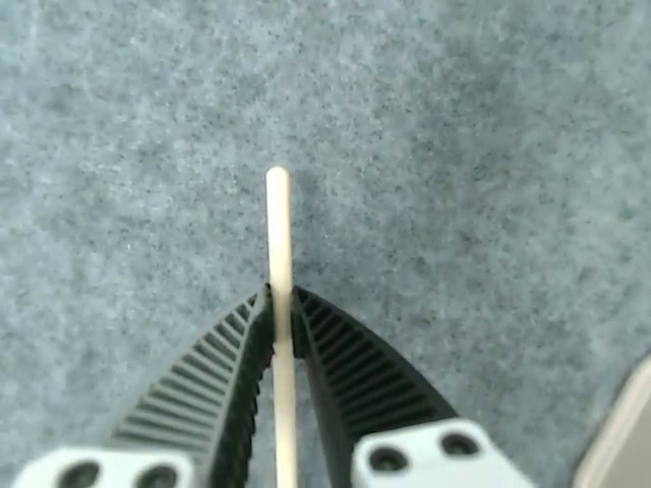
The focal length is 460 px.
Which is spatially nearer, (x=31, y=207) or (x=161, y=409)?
(x=161, y=409)

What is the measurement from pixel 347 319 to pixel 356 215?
0.139 feet

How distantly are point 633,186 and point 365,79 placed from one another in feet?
0.31

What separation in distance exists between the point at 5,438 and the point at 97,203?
0.07 m

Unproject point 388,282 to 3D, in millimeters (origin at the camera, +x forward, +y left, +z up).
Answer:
(145, -20, -11)

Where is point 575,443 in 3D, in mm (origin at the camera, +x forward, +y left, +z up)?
(162, -89, -69)

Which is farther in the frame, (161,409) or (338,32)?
(338,32)

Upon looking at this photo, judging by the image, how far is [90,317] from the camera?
0.14 m

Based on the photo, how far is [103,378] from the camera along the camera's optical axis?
137 millimetres

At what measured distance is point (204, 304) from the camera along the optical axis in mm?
138

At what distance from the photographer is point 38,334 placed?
0.438 feet

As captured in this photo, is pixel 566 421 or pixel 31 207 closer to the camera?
pixel 31 207

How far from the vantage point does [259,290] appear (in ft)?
0.41

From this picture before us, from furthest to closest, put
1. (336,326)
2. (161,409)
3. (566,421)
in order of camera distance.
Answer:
(566,421) → (336,326) → (161,409)

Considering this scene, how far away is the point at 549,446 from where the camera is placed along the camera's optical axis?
0.523ft

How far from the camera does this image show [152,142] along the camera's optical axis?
5.19 inches

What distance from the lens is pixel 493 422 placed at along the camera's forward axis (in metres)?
0.15

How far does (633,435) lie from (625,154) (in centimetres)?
9.3

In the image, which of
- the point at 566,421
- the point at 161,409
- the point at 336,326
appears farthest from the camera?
the point at 566,421

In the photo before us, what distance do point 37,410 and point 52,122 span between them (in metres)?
0.08

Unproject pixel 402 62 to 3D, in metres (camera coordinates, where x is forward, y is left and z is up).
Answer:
(0.139, -0.024, 0.056)

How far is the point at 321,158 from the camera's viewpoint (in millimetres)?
139

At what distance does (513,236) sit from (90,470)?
0.13 m
